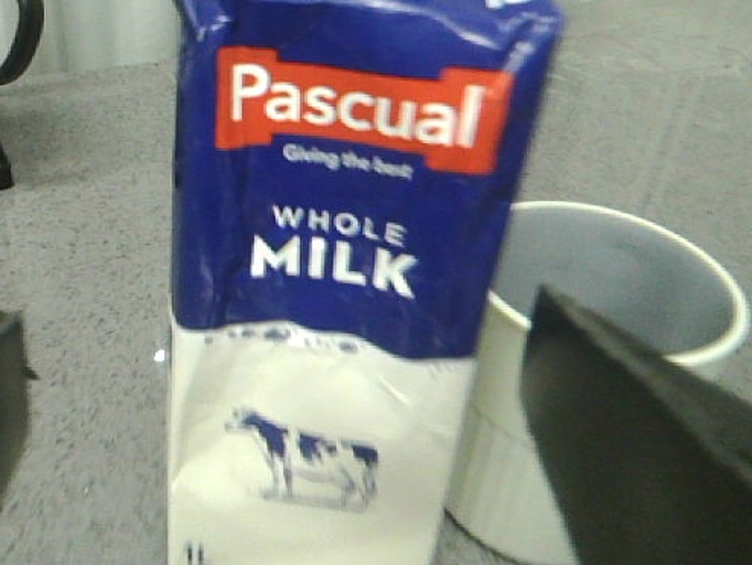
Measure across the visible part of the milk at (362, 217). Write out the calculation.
True span ≈ 6.8 cm
Edges: (173, 215), (508, 219)
Span in pixels = √((508 − 173)² + (219 − 215)²) = 335 px
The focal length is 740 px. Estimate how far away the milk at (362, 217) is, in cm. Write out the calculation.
Depth = focal length × true span ÷ span in pixels = 740 × 6.8 ÷ 335 = 15.0 cm
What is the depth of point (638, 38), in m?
0.724
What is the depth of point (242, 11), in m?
0.132
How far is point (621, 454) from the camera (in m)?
0.082
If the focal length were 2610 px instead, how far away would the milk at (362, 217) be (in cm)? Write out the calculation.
Depth = focal length × true span ÷ span in pixels = 2610 × 6.8 ÷ 335 = 53.0 cm
